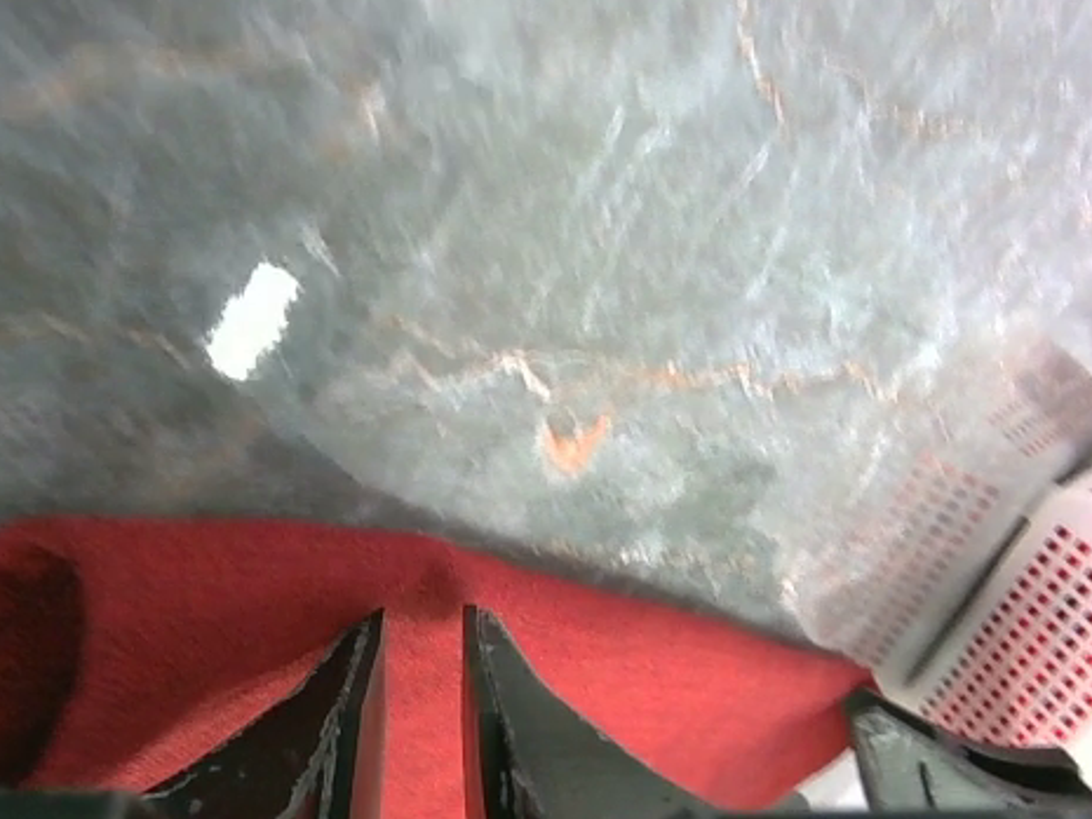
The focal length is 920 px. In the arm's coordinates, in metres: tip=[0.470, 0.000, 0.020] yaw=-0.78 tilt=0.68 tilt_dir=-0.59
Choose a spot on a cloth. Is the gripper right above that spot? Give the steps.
Cloth: pixel (97, 651)
Spot straight below the gripper: (394, 601)
Gap right in the image: about -0.047 m
Gap up in the image: about 0.026 m (measured parallel to the ground, though from here the point appears below the landing spot)
Image right, in the arm's axes = (cos(yaw), sin(yaw)) = (cos(-0.78), sin(-0.78)) = (0.711, -0.703)
Image up, in the arm's axes = (-sin(yaw), cos(yaw)) = (0.703, 0.711)
Move = gap right * image right + gap up * image up = -0.047 * (0.711, -0.703) + 0.026 * (0.703, 0.711) = (-0.015, 0.052) m
Goal = tip + move = (0.470, 0.000) + (-0.015, 0.052) = (0.455, 0.052) m
Length of the move = sqrt((-0.015)^2 + 0.052^2) = 0.054 m
Lined up (within 0.02 m)? 0.054 >= 0.02, so no
